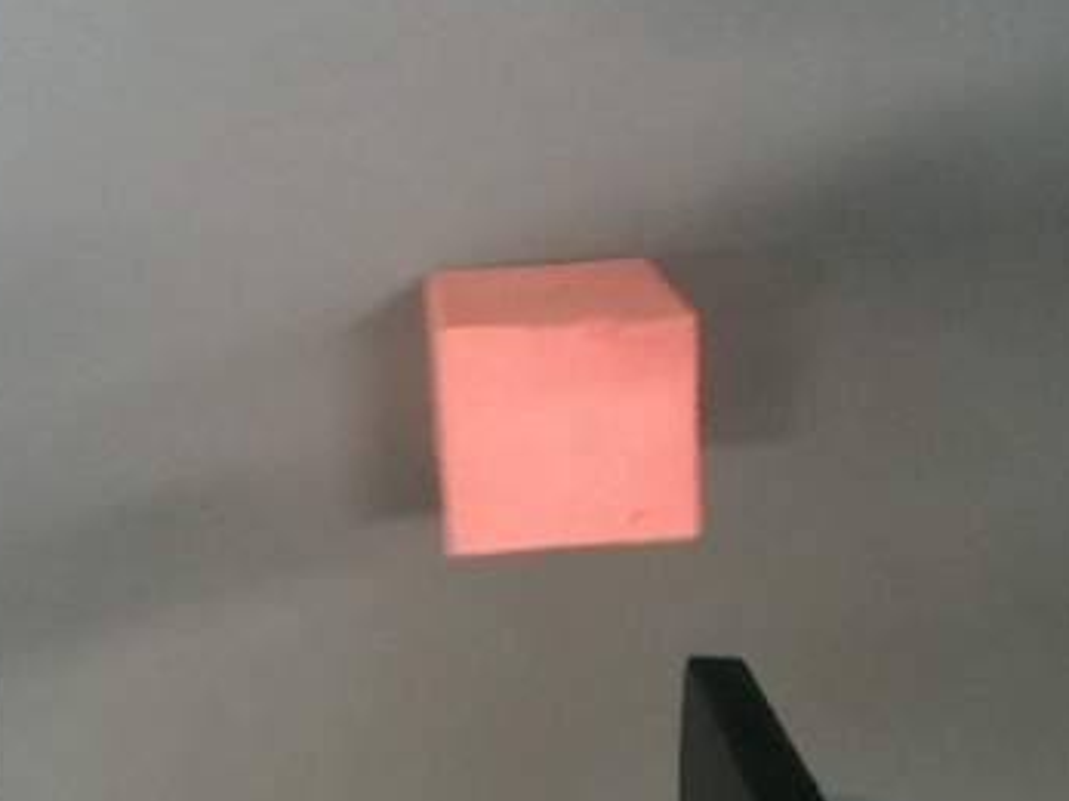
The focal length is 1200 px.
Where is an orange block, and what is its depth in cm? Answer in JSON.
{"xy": [562, 411], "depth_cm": 29.0}
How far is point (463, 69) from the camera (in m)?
0.323
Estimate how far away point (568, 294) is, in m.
0.307
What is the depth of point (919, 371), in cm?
34.6
